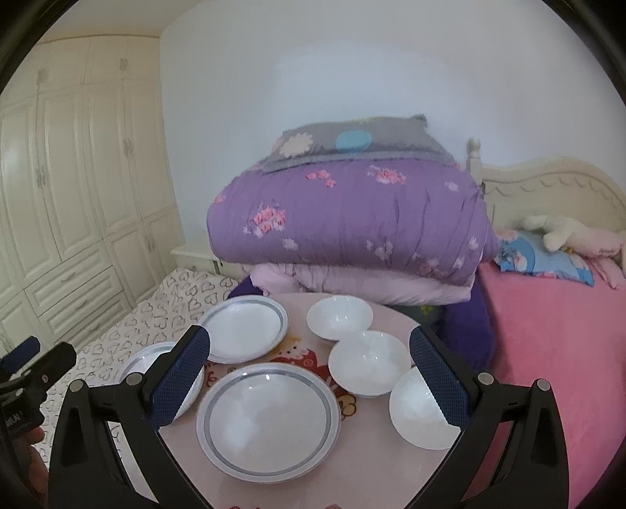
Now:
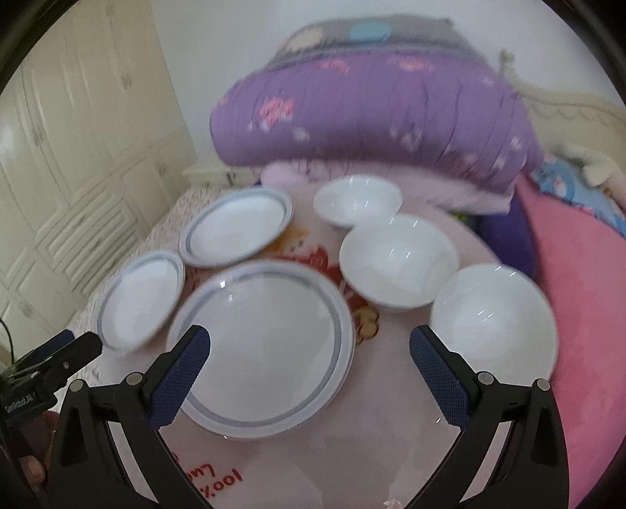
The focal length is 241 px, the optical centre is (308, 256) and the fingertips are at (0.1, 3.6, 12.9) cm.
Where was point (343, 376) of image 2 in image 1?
[334, 441]
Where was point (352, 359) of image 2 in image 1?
[339, 429]
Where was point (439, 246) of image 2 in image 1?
[398, 352]
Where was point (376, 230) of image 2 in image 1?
[354, 342]
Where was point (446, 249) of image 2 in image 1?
[403, 355]
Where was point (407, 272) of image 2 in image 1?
[376, 371]
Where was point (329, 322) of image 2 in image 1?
[321, 404]
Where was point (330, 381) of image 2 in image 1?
[325, 445]
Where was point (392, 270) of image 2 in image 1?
[365, 370]
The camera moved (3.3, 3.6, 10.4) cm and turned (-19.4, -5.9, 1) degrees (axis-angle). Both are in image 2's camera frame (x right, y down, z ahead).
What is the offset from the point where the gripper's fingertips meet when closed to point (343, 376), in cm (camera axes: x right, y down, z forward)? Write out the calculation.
Match in image 1: (334, 441)
Lens distortion: too large to triangulate
Depth by eye ≈ 18.4 cm
Right of the camera ≈ 3.0 cm
Down from the camera ≈ 10.2 cm
From the fingertips = (right, down, depth) − fingertips = (3.0, 10.2, 18.4) − (0.1, 3.6, 12.9) = (2.9, 6.6, 5.5) cm
If I closed now, would that point be between the fingertips? no
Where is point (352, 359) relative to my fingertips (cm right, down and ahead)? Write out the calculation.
Match in image 1: (339, 429)
Lens distortion: too large to triangulate
Depth by eye ≈ 19.7 cm
Right of the camera ≈ 3.9 cm
Down from the camera ≈ 9.1 cm
From the fingertips = (right, down, depth) − fingertips = (3.9, 9.1, 19.7) − (0.1, 3.6, 12.9) = (3.8, 5.5, 6.8) cm
If I closed now, would that point be between the fingertips? no
